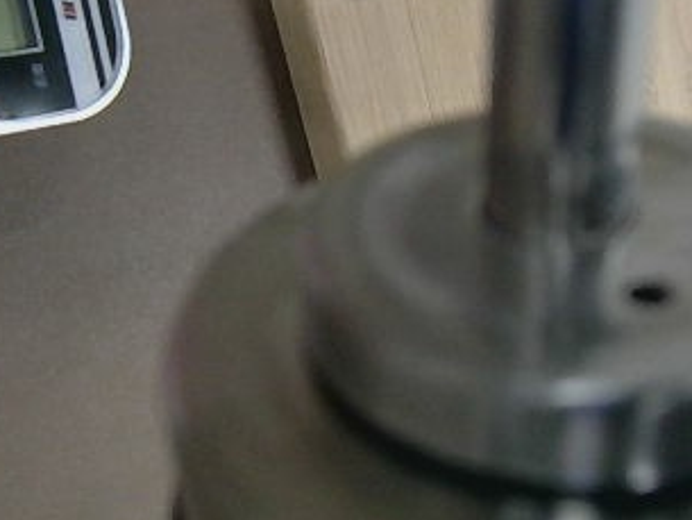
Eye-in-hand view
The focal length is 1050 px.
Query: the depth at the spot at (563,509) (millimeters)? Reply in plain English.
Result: The camera is separated from the spot at (563,509) by 107 millimeters.
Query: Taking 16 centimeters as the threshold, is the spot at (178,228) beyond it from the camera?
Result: Yes.
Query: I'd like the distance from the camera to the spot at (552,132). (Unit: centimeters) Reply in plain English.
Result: The spot at (552,132) lies at roughly 11.3 centimeters from the camera.
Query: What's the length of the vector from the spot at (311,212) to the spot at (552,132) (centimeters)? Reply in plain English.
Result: The distance separating the spot at (311,212) and the spot at (552,132) is roughly 3.5 centimeters.
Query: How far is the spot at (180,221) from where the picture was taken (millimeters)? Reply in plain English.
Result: The camera sees the spot at (180,221) at a depth of 305 millimeters.
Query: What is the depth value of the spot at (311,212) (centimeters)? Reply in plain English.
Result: The spot at (311,212) sits 13.4 centimeters from the camera.
